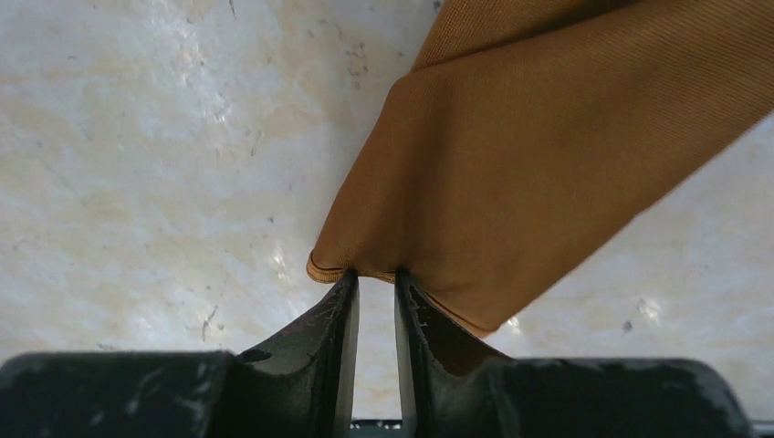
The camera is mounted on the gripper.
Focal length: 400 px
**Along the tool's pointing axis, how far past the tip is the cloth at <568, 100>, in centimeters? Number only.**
1.7

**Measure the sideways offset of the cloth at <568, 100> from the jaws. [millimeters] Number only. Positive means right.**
55

